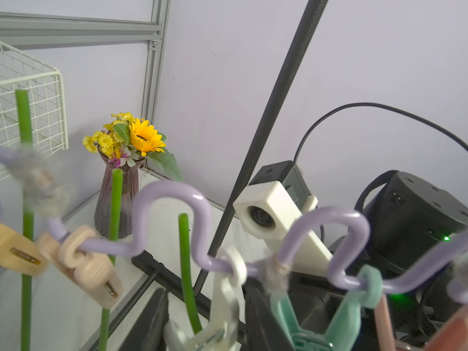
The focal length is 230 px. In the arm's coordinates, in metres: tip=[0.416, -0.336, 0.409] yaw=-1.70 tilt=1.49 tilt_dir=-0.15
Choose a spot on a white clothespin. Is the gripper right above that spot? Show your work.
White clothespin: pixel (220, 309)
Where the gripper would land: (209, 301)
Error right in the image ≈ 0.001 m
Error up in the image ≈ -0.009 m
Image right, in the arm's axes = (cos(yaw), sin(yaw)) = (cos(-1.70), sin(-1.70)) = (-0.129, -0.992)
Image up, in the arm's axes = (-sin(yaw), cos(yaw)) = (0.992, -0.129)
Move = error right * image right + error up * image up = 0.001 * (-0.129, -0.992) + (-0.009) * (0.992, -0.129) = (-0.009, 0.000) m
Target = tip + move = (0.416, -0.336) + (-0.009, 0.000) = (0.407, -0.336) m
Distance to move = sqrt((-0.009)^2 + 0.000^2) = 0.009 m
Lined up (within 0.02 m)? 0.009 < 0.02, so yes
